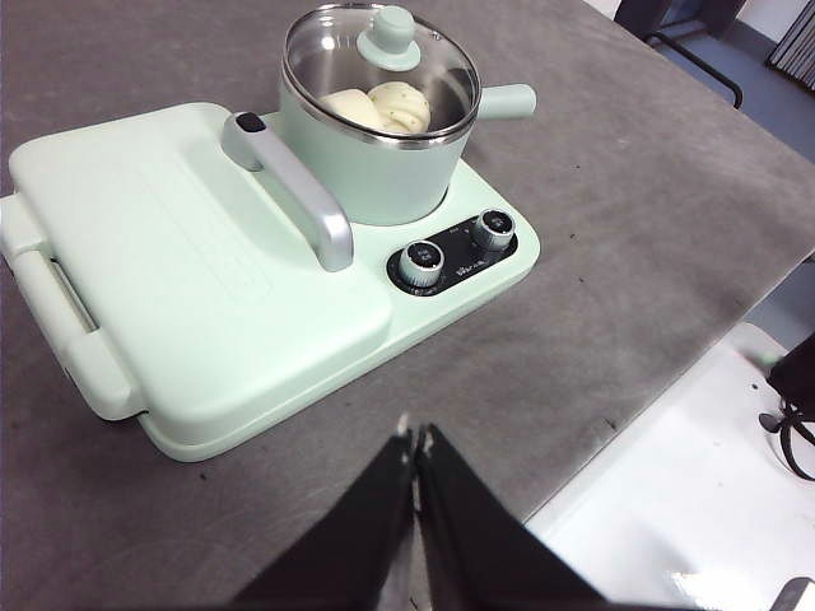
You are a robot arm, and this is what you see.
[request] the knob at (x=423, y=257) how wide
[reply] 1.3 inches
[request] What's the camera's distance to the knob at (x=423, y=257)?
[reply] 17.4 inches
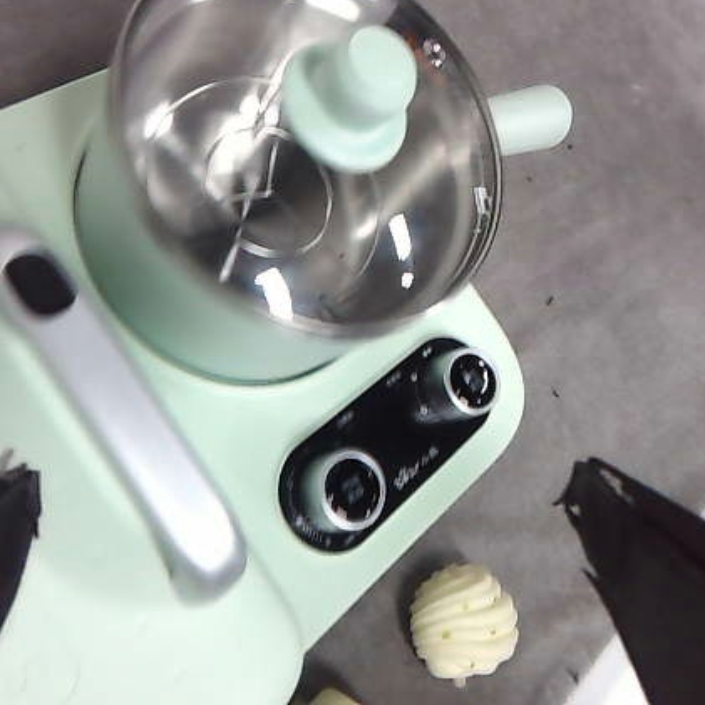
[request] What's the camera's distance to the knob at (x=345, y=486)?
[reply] 12.6 inches
